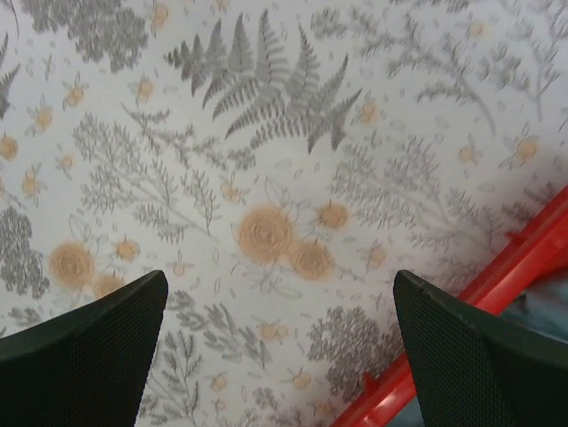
[INFO] farther one between the point at (235, 48) and the point at (546, 285): the point at (235, 48)
[INFO] distance camera to the point at (144, 400): 0.334 m
[INFO] range to the point at (383, 374): 0.302 m
